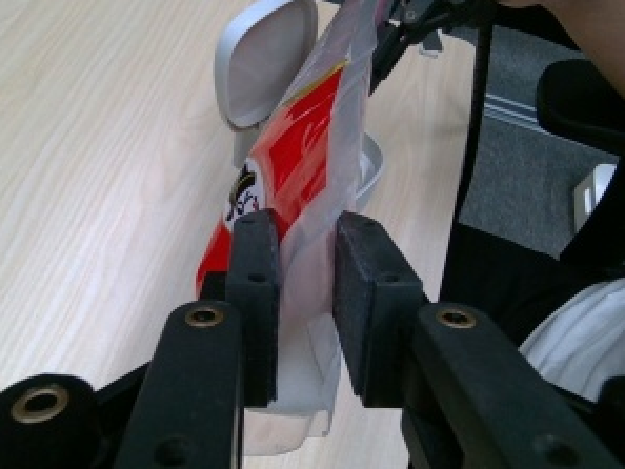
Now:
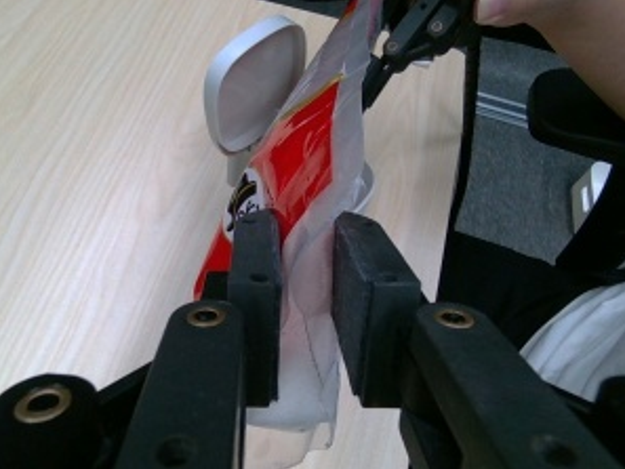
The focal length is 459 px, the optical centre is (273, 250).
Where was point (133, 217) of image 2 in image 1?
[137, 197]
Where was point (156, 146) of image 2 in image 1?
[162, 127]
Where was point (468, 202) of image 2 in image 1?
[470, 201]
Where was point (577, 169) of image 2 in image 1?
[580, 171]
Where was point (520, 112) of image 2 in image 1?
[521, 112]
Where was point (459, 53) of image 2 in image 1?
[469, 43]
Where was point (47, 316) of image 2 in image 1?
[48, 293]
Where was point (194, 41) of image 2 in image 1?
[202, 25]
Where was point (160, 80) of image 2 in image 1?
[167, 63]
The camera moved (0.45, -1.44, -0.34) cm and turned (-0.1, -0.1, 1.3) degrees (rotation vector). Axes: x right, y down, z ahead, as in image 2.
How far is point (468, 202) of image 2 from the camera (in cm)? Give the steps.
Match in image 1: (470, 201)
Lens distortion: small
Corrected for the turn = (470, 201) rotated by (0.1, 0.1, -1.3) degrees = (470, 196)
Disparity in y = 196 - 202 = -6 px, too small to triangulate
Depth by eye ~ 112.6 cm
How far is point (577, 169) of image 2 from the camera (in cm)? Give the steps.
Match in image 1: (580, 171)
Lens distortion: small
Corrected for the turn = (580, 171) rotated by (0.1, 0.1, -1.3) degrees = (579, 163)
Disparity in y = 163 - 169 = -6 px, too small to triangulate
Depth by eye ~ 120.0 cm
